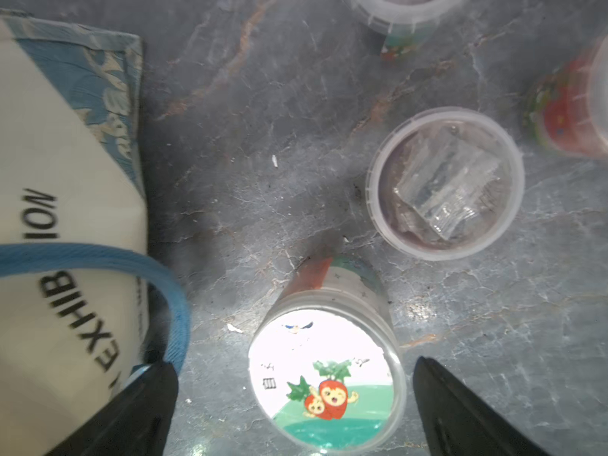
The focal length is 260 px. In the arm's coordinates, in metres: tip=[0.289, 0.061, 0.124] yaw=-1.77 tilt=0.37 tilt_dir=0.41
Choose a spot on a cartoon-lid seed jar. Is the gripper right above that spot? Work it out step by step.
Cartoon-lid seed jar: at (326, 379)
Going straight down, the gripper lands at: (310, 324)
Offset right in the picture: about 0.008 m
Offset up in the picture: about -0.027 m
Picture right, in the arm's axes = (cos(yaw), sin(yaw)) = (cos(-1.77), sin(-1.77)) = (-0.198, -0.980)
Picture up, in the arm's axes = (-sin(yaw), cos(yaw)) = (0.980, -0.198)
Move = offset right * picture right + offset up * picture up = 0.008 * (-0.198, -0.980) + (-0.027) * (0.980, -0.198) = (-0.028, -0.002) m
Target = tip + move = (0.289, 0.061) + (-0.028, -0.002) = (0.261, 0.059) m
Length of the move = sqrt((-0.028)^2 + (-0.002)^2) = 0.028 m
Lined up (within 0.02 m)? 0.028 >= 0.02, so no
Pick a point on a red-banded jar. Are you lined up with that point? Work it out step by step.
Red-banded jar: at (589, 98)
Going straight down, the gripper lands at: (310, 324)
Offset right in the picture: about 0.114 m
Offset up in the picture: about 0.098 m
Picture right, in the arm's axes = (cos(yaw), sin(yaw)) = (cos(-1.77), sin(-1.77)) = (-0.198, -0.980)
Picture up, in the arm's axes = (-sin(yaw), cos(yaw)) = (0.980, -0.198)
Move = offset right * picture right + offset up * picture up = 0.114 * (-0.198, -0.980) + 0.098 * (0.980, -0.198) = (0.073, -0.131) m
Target = tip + move = (0.289, 0.061) + (0.073, -0.131) = (0.362, -0.070) m
Length of the move = sqrt(0.073^2 + (-0.131)^2) = 0.150 m
Lined up (within 0.02 m)? 0.150 >= 0.02, so no
